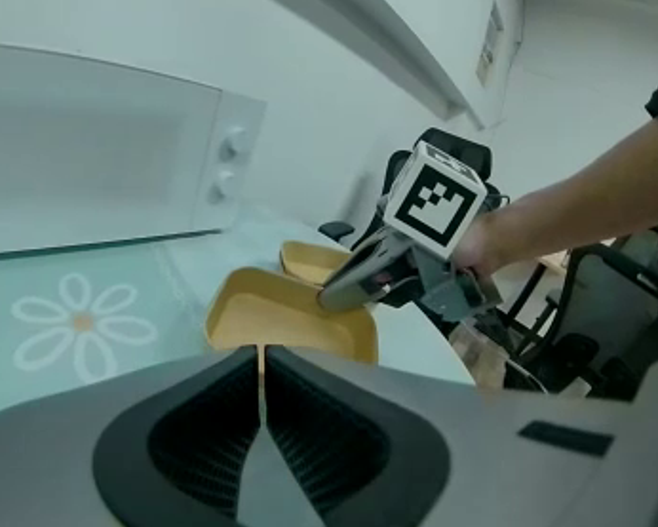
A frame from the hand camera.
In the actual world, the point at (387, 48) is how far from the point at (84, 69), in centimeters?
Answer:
128.1 centimeters
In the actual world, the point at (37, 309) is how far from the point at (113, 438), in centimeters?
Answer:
29.2 centimeters
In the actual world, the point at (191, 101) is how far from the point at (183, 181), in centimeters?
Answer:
11.9 centimeters
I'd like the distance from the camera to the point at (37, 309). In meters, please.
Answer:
0.204 meters
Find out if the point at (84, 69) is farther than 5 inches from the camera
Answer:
yes
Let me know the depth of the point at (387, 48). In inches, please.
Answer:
42.4 inches
